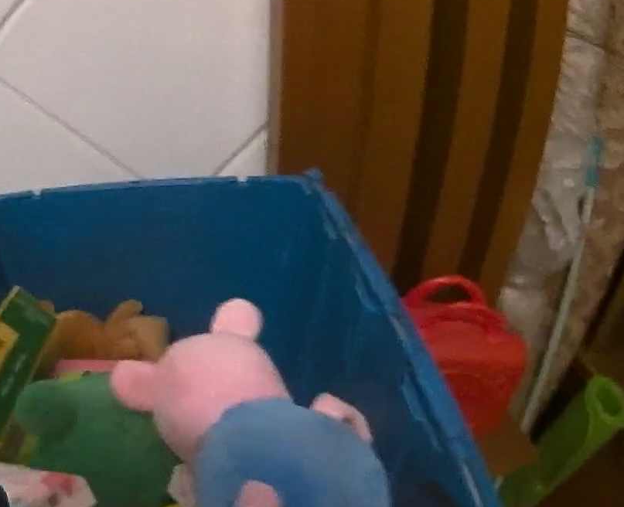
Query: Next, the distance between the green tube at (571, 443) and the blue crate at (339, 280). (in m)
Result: 0.950 metres.
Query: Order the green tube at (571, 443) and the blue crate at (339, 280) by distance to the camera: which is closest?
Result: The blue crate.
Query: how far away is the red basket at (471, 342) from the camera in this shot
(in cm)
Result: 74.4 centimetres.
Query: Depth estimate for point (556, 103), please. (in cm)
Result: 78.6 centimetres.
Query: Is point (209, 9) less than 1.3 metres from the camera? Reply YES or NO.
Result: YES.
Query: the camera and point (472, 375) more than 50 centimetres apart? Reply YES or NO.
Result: YES.
